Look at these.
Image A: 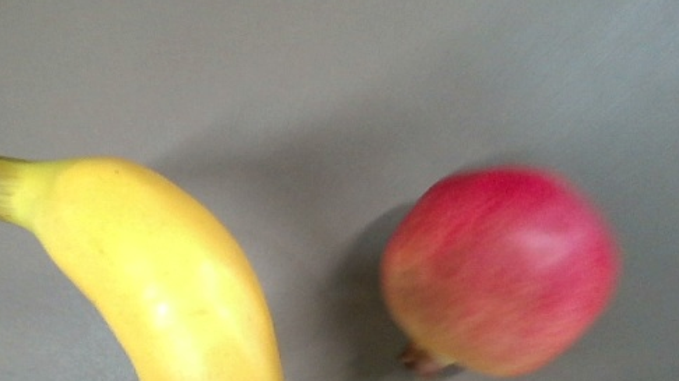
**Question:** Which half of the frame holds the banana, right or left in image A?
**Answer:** Left

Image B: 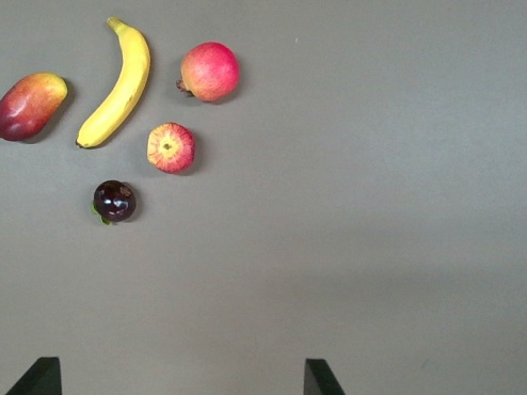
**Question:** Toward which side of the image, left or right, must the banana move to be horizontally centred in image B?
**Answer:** Right

